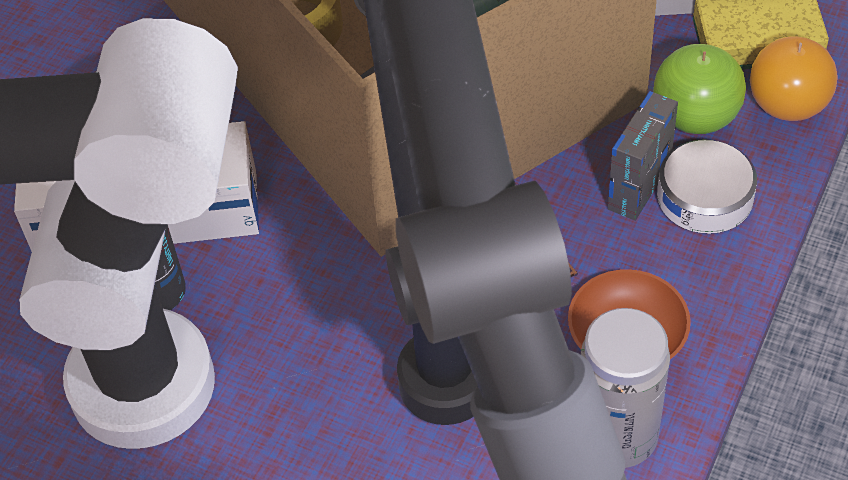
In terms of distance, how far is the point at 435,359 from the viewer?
3.934 feet

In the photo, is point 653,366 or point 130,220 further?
point 653,366

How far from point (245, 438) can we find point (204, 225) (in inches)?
8.23

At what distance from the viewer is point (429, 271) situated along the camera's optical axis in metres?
0.663

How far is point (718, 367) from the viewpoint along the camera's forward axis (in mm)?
1271

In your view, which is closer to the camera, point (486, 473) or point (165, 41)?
point (165, 41)

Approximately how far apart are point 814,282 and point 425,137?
1743mm

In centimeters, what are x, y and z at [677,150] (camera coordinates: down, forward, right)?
(-7.9, 136.5, 22.5)

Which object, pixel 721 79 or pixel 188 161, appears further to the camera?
pixel 721 79

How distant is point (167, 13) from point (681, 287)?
23.41 inches

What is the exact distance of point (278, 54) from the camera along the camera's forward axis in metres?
1.315

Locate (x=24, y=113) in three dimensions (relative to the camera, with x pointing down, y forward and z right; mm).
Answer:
(-81, 986, -256)

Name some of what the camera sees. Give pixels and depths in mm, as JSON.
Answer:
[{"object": "jar", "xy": [630, 376], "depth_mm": 1109}, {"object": "sponge", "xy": [756, 25], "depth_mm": 1454}]

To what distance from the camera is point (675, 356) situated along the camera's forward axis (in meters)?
1.279

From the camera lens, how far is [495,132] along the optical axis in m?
0.705

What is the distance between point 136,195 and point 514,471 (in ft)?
1.244

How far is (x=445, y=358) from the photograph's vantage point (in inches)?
47.12

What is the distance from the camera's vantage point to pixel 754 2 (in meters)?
1.472
